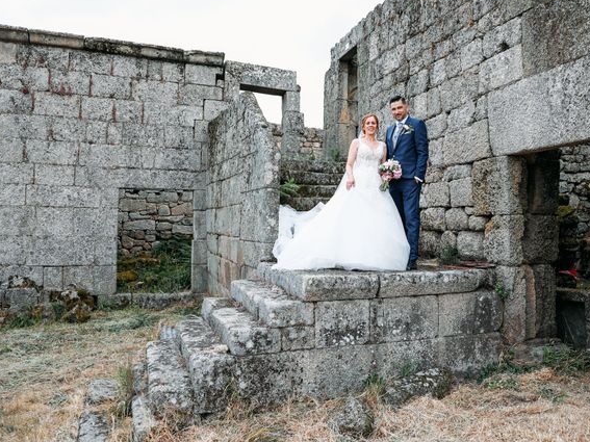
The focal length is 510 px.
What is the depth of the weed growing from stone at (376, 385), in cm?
393.6
